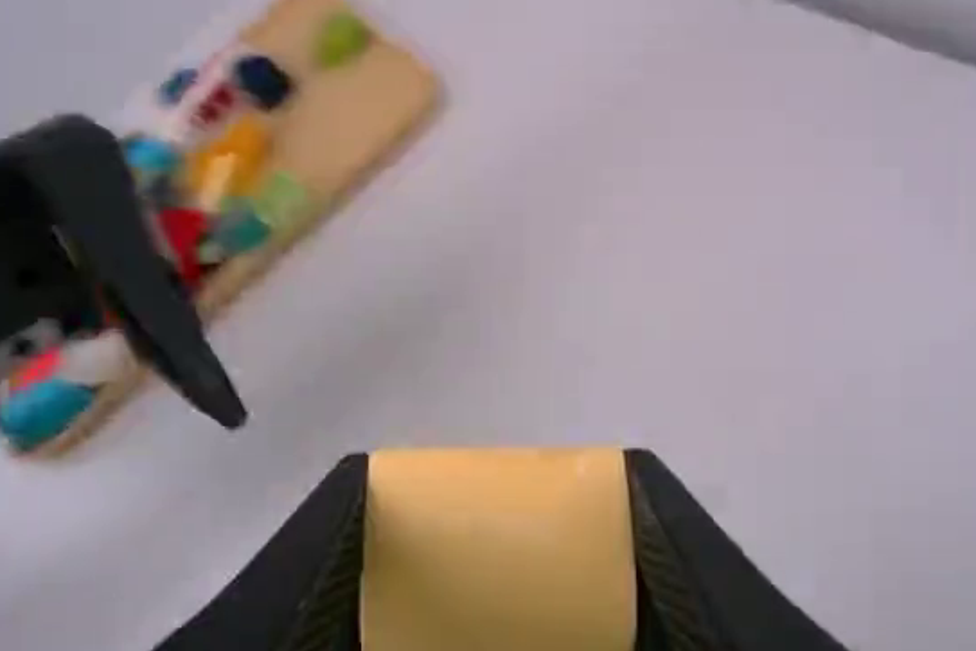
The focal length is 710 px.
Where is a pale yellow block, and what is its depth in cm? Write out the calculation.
Location: (500, 549)
Edges: (365, 552), (631, 552)
Apparent span = 631 − 365 = 266 px
Actual span ≈ 3.0 cm
Depth = focal length × actual span / apparent span = 710 × 3.0 / 266 = 8.0 cm
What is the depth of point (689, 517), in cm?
7.2
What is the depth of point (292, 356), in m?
0.431
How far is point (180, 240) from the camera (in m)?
0.487
